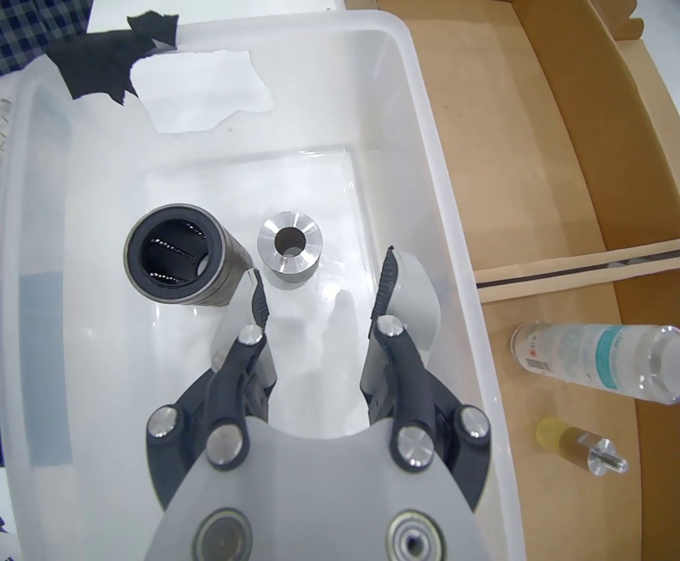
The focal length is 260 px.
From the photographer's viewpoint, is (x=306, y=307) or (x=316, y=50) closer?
(x=316, y=50)

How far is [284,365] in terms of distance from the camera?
188mm

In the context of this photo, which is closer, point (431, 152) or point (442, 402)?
point (442, 402)

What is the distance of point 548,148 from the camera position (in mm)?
227

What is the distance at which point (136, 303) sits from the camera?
18.6cm

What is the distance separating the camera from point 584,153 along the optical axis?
0.221 metres

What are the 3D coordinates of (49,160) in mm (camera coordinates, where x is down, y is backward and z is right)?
(-58, -121, -144)

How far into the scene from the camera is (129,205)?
19.5 cm

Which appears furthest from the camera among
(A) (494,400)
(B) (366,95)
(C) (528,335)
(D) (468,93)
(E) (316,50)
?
(D) (468,93)

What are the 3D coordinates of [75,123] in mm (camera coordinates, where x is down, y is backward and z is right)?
(-85, -134, -144)

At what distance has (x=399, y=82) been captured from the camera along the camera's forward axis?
128 mm

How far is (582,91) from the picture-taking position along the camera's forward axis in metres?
0.211

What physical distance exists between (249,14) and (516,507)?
40.8 centimetres

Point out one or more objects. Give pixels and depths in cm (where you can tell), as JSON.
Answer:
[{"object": "small clear bottle", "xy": [595, 362]}, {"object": "clear plastic bin", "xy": [425, 160]}, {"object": "larger black-bored linear bearing", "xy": [177, 262], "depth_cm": 14.9}, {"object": "small silver metal bushing", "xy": [289, 247], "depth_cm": 16.2}]

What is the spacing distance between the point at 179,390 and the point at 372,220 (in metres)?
0.192

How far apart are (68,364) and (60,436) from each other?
0.170 feet

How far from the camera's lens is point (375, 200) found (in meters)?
0.198

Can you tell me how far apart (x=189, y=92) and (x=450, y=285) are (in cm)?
17.6
